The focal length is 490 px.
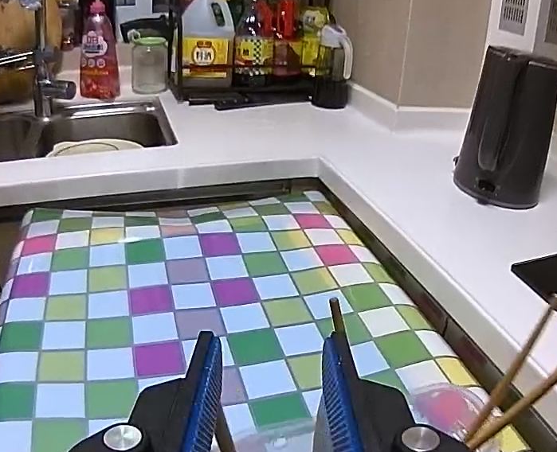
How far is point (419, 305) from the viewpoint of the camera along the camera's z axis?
618 millimetres

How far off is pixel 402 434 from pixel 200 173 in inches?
29.18

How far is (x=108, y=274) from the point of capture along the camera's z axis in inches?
23.11

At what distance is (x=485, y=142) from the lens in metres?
0.687

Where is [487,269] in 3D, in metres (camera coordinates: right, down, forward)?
(0.258, 0.054, 0.567)

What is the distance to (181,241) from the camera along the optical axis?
657 millimetres

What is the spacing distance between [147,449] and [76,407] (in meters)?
0.390

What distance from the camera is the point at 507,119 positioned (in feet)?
2.174

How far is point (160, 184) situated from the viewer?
0.778 m

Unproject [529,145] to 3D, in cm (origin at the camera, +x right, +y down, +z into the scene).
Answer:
(38.9, -12.5, 68.2)

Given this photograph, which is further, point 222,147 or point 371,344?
point 222,147

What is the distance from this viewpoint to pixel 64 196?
732 mm

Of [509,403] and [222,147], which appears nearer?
[509,403]

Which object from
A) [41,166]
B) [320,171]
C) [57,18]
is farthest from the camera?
[57,18]

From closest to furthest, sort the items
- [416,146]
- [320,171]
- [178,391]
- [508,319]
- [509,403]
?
[178,391], [509,403], [508,319], [320,171], [416,146]

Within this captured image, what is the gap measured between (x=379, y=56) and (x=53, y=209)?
744mm

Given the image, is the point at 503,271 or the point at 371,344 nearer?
the point at 371,344

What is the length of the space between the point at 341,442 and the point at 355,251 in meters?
0.601

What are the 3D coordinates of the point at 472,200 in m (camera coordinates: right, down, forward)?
(0.312, -0.040, 0.743)

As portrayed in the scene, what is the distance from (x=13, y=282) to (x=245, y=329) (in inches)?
11.83

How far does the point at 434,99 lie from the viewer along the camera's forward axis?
39.75 inches

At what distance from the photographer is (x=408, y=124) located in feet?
3.341

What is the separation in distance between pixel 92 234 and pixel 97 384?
0.282 m
